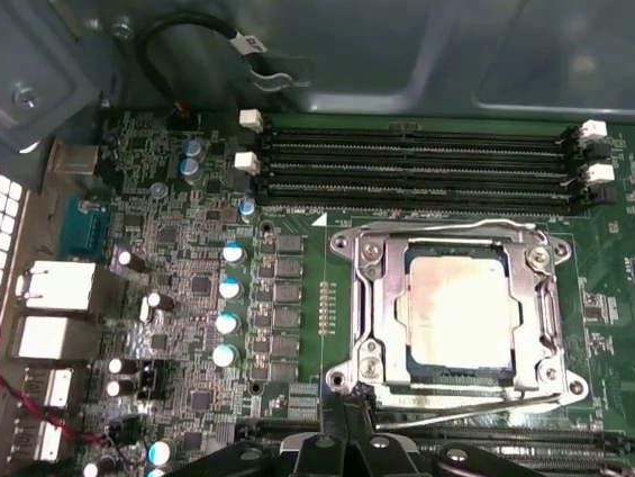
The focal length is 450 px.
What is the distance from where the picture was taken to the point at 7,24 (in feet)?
0.393

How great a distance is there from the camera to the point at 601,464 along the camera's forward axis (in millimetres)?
165

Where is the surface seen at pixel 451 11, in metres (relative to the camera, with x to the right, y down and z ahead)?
(0.047, -0.079, 0.154)

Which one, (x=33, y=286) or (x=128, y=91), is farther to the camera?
(x=128, y=91)

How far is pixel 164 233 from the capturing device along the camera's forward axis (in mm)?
195

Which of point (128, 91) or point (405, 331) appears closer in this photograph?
point (405, 331)

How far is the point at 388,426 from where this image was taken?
0.550ft

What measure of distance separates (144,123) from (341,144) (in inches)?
3.72

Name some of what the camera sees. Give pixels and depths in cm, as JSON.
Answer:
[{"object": "thin lever", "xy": [452, 415], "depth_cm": 17.3}, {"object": "cpu", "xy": [460, 307], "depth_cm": 17.8}]

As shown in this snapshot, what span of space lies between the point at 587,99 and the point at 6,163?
0.234 metres

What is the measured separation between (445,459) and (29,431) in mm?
146

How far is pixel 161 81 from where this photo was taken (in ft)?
0.595

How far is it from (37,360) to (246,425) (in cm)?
8.0

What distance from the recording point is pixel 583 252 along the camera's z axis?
0.634 ft

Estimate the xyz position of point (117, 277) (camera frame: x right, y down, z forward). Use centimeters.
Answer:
(-8.2, 1.6, 18.2)

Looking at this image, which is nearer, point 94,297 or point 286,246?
point 94,297

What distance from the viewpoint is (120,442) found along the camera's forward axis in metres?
0.160

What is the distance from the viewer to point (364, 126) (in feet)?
0.684
